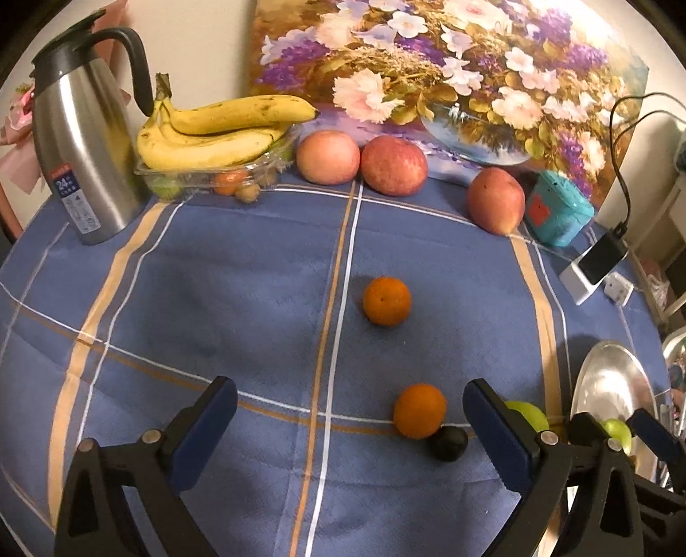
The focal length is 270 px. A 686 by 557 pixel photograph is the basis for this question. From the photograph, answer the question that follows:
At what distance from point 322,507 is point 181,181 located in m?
0.33

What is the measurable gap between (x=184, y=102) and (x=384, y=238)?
39.8 cm

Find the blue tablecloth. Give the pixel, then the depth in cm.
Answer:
(237,271), 22.2 cm

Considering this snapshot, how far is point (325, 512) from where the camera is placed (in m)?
0.12

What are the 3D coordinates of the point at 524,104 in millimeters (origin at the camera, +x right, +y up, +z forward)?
(236, 237, 245)

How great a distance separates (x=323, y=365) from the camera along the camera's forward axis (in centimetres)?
18.3

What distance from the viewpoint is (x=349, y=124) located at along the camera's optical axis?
311 mm

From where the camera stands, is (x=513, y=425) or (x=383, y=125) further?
(x=383, y=125)

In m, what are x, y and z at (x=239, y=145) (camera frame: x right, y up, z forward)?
(-0.104, 0.136, 0.237)

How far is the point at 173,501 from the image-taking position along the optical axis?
36mm

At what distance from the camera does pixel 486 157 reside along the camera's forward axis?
31.2 cm

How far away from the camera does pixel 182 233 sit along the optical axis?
244 millimetres

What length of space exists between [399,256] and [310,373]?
0.13 metres

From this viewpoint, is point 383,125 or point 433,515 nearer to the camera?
point 433,515

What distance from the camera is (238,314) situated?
0.20 metres

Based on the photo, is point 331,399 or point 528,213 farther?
point 528,213

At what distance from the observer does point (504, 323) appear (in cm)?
21.5

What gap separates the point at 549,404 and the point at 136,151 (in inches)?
20.32
